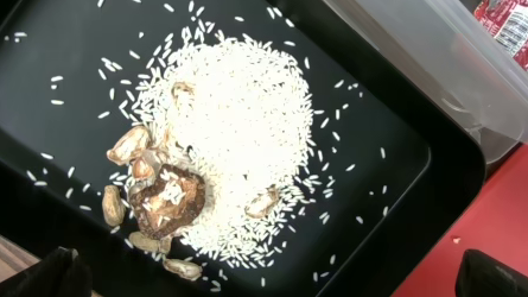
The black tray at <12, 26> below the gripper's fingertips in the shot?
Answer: No.
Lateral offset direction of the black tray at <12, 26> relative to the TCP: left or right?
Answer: Left.
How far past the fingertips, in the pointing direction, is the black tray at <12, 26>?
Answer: 13.9 cm.
